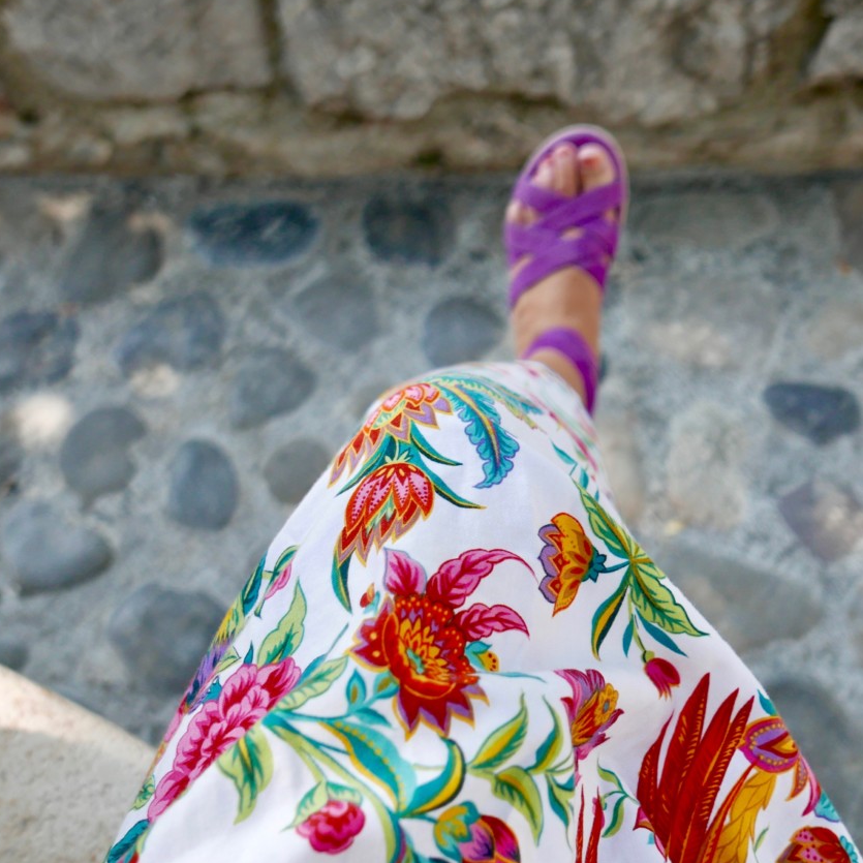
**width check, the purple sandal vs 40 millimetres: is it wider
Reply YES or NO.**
YES

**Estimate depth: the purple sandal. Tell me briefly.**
The purple sandal is at a depth of 944 millimetres.

